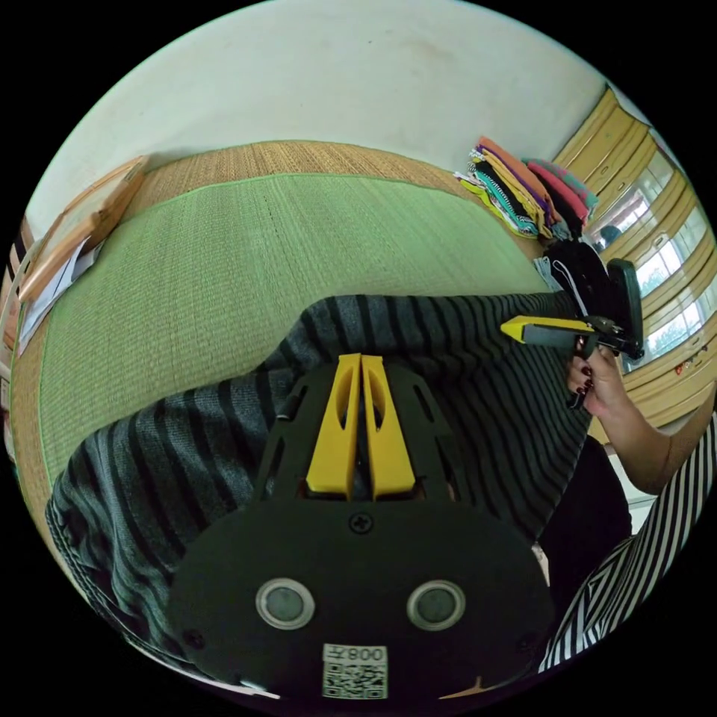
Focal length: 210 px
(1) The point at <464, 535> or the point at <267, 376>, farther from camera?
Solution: The point at <267, 376> is further.
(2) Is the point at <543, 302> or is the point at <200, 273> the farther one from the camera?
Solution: The point at <543, 302>, it's more distant.
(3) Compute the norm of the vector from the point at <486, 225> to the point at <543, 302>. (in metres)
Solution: It's about 0.319 m.
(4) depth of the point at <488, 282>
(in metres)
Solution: Estimated at 0.341 m.
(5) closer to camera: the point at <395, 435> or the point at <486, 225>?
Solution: Closer: the point at <395, 435>
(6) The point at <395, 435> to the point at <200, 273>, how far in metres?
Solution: 0.263 m
